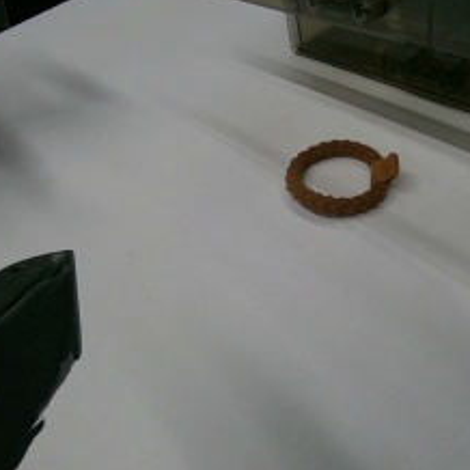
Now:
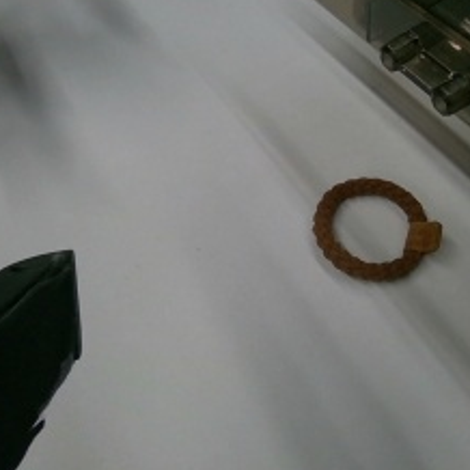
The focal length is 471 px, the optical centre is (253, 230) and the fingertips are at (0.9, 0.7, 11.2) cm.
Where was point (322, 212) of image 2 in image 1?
[292, 172]
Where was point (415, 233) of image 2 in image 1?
[376, 170]
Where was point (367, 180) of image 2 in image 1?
[326, 143]
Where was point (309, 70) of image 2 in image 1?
[259, 89]
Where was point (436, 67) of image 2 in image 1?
out of view
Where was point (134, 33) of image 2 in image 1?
[101, 94]
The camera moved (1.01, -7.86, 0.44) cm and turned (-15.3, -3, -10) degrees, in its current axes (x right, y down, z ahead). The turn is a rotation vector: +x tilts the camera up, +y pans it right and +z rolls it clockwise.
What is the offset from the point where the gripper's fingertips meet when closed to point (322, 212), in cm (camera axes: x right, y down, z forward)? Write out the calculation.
Match in image 1: (292, 172)
Lens distortion: small
With the camera's turn undone = (292, 172) rotated by (15.3, 3, 10) degrees = (342, 47)
Disparity in y = 47 - 212 = -165 px
Pixels from centre = 47 - 230 = -183 px
Depth = (focal length * move down - pixels from centre * move ahead) / disparity = (471 * (-7.86) - (-183) * 0.44) / (-165) = (-3702.06 - (-80.52)) / (-165) = -3621.54 / (-165) = 21.9 cm
Right of the camera = (x - centre x) * depth / focal length = (322 - 253) * 21.9 / 471 = 3.2 cm
Down from the camera = (y - centre y) * depth / focal length = (212 - 230) * 21.9 / 471 = -0.8 cm
Offset = (right, down, depth) - fingertips = (3.2, -0.8, 21.9) - (0.9, 0.7, 11.2) = (2.3, -1.5, 10.7) cm
Between the fingers? no
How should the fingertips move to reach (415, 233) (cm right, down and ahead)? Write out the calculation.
Match in image 1: (376, 170)
Lens distortion: small
With the camera's turn undone = (376, 170) rotated by (15.3, 3, 10) degrees = (433, 60)
Disparity in y = 60 - 233 = -173 px
Pixels from centre = 60 - 230 = -170 px
Depth = (focal length * move down - pixels from centre * move ahead) / disparity = (471 * (-7.86) - (-170) * 0.44) / (-173) = (-3702.06 - (-74.8)) / (-173) = -3627.26 / (-173) = 21.0 cm
Right of the camera = (x - centre x) * depth / focal length = (415 - 253) * 21.0 / 471 = 7.2 cm
Down from the camera = (y - centre y) * depth / focal length = (233 - 230) * 21.0 / 471 = 0.1 cm
Offset = (right, down, depth) - fingertips = (7.2, 0.1, 21.0) - (0.9, 0.7, 11.2) = (6.3, -0.6, 9.8) cm
Between the fingers? no
